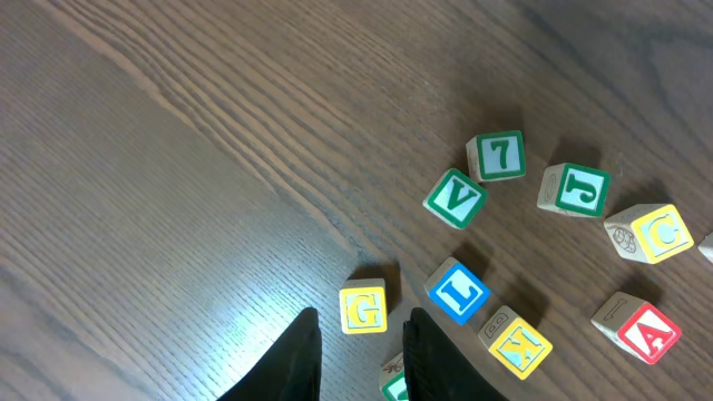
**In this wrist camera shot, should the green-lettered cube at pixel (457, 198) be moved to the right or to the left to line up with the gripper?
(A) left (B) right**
(A)

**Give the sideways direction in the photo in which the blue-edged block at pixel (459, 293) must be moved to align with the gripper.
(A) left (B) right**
(A)

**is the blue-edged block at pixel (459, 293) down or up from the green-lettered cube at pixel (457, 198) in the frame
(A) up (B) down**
(B)

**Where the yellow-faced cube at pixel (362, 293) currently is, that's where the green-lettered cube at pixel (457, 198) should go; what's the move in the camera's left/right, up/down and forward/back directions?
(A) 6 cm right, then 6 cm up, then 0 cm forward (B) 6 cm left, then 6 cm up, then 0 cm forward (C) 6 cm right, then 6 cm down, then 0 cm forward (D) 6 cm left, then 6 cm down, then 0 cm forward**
(D)

